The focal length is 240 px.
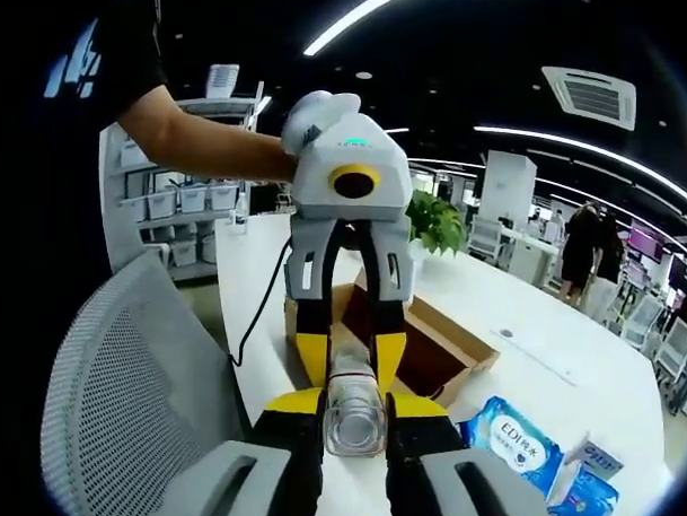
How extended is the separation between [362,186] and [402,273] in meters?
0.066

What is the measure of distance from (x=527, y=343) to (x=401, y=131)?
5.712 metres

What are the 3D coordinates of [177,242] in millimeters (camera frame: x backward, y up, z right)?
(-2128, 212, -1791)

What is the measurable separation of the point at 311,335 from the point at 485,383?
383 millimetres

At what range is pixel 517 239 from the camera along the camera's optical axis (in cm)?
257.0

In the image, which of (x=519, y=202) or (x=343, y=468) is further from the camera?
(x=519, y=202)

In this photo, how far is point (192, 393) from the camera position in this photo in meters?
0.202

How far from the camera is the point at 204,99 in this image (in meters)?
1.618

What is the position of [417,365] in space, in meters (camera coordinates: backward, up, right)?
(-0.341, -0.171, 0.119)

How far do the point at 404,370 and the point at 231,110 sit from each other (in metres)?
2.745

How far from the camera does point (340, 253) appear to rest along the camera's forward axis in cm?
96.0

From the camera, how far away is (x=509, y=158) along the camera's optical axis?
428.1 cm

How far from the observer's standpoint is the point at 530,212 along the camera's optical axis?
175.08 inches

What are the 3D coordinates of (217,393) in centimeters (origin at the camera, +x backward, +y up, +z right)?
(-25.5, -18.0, -17.7)

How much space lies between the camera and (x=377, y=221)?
0.560 ft

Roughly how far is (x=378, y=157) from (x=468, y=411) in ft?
1.246

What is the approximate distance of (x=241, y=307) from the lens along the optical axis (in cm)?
51.7

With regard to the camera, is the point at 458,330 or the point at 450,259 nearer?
the point at 458,330

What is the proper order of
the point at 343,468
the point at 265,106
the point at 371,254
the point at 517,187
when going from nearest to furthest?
the point at 371,254 → the point at 343,468 → the point at 265,106 → the point at 517,187

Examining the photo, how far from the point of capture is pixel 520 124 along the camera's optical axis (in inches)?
107.86

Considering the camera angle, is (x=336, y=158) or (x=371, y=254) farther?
(x=371, y=254)

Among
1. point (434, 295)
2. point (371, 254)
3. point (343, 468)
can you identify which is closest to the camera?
point (371, 254)

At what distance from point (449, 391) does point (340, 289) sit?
0.288 metres
